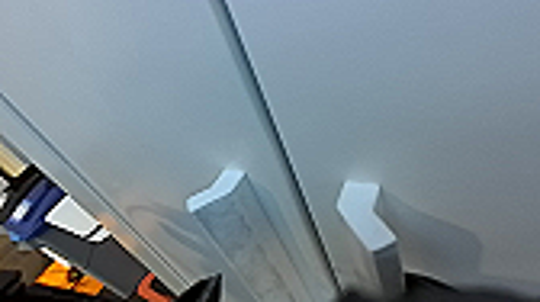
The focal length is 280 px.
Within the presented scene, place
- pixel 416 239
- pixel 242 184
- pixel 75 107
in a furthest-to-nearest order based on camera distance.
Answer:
pixel 75 107
pixel 242 184
pixel 416 239

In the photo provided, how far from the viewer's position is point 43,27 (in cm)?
14.7

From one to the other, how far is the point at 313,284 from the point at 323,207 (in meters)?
0.09

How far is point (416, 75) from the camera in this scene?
75mm

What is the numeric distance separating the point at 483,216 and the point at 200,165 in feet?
0.43

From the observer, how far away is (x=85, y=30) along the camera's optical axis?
0.13 meters

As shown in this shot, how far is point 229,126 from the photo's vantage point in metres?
0.13

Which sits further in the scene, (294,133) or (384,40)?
(294,133)

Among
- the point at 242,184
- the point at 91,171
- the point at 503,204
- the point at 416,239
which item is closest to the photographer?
the point at 503,204

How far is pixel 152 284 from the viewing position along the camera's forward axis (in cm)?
140.5

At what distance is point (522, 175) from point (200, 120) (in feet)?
0.39

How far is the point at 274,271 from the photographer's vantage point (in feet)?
0.57

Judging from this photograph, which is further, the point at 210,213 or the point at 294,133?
the point at 210,213

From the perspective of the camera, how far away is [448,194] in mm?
95

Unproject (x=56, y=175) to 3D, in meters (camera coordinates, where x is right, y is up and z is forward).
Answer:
(-0.253, -0.027, 0.343)

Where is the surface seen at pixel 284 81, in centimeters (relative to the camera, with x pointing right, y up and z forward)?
(0.8, 2.5, 9.6)

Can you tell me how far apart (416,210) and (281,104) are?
2.57 inches

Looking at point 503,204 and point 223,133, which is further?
point 223,133

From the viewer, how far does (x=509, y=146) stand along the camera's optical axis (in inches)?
2.97

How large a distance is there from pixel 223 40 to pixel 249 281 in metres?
0.14

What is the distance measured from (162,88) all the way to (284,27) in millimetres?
72

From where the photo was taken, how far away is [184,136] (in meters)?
0.15

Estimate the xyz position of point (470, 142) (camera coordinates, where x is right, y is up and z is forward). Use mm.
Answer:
(60, 3, 80)
